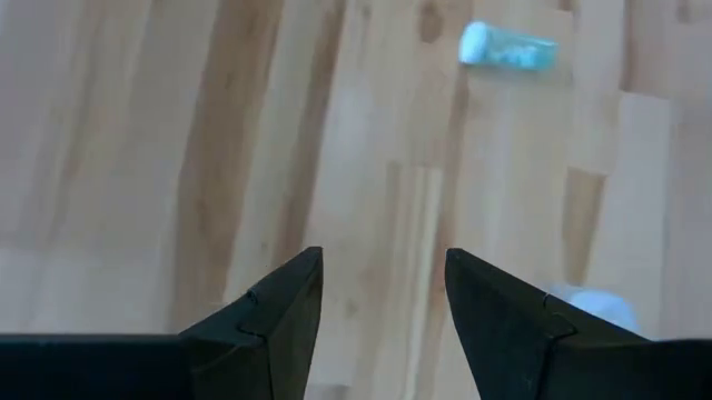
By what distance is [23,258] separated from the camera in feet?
0.705

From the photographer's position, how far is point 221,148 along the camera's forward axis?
238 mm

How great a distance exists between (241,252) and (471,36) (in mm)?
216

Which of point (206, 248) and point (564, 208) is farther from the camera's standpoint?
point (564, 208)

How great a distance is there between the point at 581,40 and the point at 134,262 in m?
0.359

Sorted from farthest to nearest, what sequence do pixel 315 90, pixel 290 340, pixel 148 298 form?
pixel 315 90
pixel 148 298
pixel 290 340

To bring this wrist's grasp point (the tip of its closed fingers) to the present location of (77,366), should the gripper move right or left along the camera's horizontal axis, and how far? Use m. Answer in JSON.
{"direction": "left", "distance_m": 0.037}

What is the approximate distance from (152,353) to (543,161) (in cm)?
28.1

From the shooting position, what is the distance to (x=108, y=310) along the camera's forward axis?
21.7 centimetres

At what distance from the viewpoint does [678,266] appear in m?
0.267

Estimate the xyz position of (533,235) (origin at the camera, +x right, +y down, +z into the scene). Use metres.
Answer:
(0.125, 0.023, 0.256)

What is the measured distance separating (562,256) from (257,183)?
0.721ft

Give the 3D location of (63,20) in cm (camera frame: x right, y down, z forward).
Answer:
(-19.4, -12.0, 23.5)

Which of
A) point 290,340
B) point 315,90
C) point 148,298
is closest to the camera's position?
point 290,340

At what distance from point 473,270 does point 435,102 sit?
0.639 feet

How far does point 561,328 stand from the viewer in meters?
0.062

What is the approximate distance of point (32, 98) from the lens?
227 mm

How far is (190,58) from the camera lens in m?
0.242

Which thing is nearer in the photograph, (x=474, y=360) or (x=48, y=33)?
(x=474, y=360)

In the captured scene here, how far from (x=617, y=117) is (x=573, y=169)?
5.9 centimetres

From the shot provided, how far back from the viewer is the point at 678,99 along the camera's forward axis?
0.283 meters

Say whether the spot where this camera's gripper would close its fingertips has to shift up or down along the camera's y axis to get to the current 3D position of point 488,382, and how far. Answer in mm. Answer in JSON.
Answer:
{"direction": "down", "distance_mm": 22}

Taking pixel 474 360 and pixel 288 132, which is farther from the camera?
pixel 288 132

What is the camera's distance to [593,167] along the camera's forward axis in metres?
0.268

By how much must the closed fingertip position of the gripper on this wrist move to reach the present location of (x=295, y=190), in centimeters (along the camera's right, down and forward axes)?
(-5.2, -2.7, 13.1)

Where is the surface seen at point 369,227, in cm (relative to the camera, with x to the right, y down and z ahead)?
(0.8, 1.6, 24.3)

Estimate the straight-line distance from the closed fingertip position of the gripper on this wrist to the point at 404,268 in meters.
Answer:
0.137
